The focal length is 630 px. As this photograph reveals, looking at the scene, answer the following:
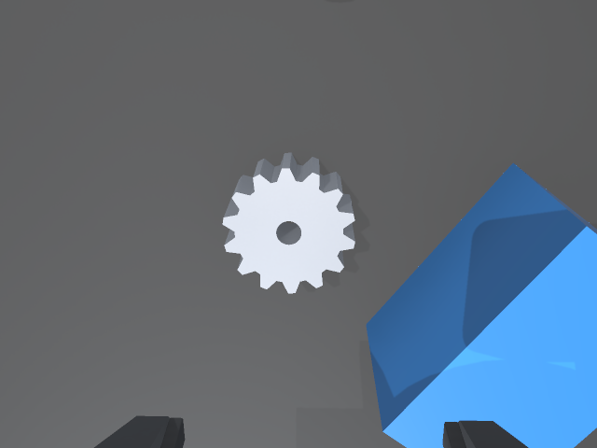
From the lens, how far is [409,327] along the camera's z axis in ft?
0.660

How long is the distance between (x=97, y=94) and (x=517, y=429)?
0.531ft

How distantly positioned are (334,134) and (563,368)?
0.097 m

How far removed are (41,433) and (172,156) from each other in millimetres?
129

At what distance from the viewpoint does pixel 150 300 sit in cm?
23.1

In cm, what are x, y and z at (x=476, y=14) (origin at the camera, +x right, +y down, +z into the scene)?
(5.4, -6.4, 19.5)

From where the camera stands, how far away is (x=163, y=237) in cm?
22.2

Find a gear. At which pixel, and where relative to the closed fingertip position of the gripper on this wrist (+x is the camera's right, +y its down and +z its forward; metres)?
(286, 242), offset (-0.006, -0.025, 0.109)

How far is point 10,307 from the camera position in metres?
0.233

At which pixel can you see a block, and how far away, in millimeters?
[520,326], 164 millimeters

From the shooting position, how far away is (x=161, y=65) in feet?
0.662

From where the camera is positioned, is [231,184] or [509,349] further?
[231,184]

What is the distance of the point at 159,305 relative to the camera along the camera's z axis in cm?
23.1

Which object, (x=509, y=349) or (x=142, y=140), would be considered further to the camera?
(x=142, y=140)

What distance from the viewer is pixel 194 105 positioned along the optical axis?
206 mm

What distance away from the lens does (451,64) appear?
0.655ft

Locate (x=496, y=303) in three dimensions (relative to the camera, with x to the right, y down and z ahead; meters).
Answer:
(0.051, 0.021, 0.167)

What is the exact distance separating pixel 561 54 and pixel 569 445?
115 millimetres
